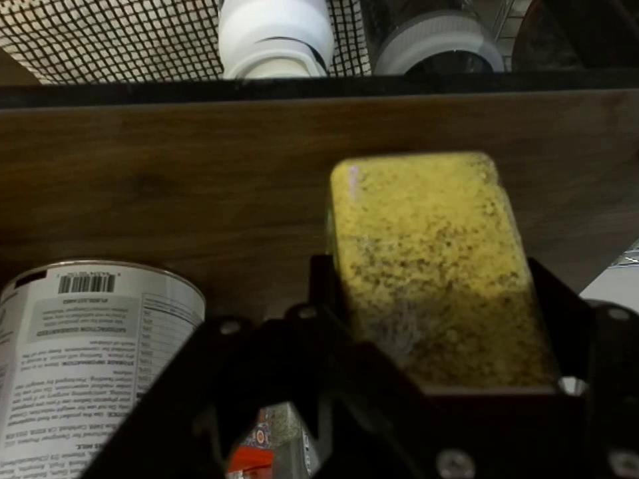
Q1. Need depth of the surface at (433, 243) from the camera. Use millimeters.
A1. 147 millimeters

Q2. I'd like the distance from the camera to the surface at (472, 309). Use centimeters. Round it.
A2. 14 centimeters

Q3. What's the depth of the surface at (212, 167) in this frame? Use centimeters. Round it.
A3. 19 centimeters

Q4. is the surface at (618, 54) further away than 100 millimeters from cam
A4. yes

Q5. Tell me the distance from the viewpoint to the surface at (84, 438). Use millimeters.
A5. 194 millimeters

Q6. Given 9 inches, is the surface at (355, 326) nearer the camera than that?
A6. yes

